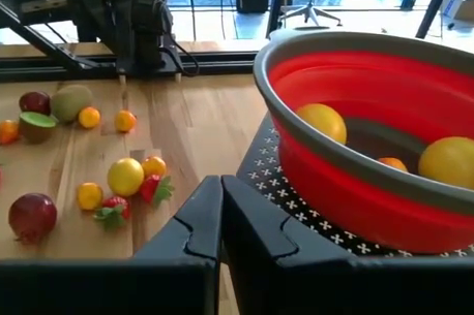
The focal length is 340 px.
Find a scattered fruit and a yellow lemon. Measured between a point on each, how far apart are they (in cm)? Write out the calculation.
Scattered fruit: at (33, 211), depth ≈ 33.7 cm
Yellow lemon: at (458, 163), depth ≈ 21.6 cm
Difference in the image plane ≈ 33.9 cm
Depth difference = 33.7 - 21.6 = 12.1 cm
Total distance = sqrt(difference in the image plane^2 + depth difference^2) = sqrt(33.9^2 + 12.1^2) = 36.0 cm
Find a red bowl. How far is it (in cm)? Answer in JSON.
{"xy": [408, 84], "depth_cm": 27.7}
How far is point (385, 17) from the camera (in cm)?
364.7
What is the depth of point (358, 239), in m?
0.21
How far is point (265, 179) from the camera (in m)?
0.25
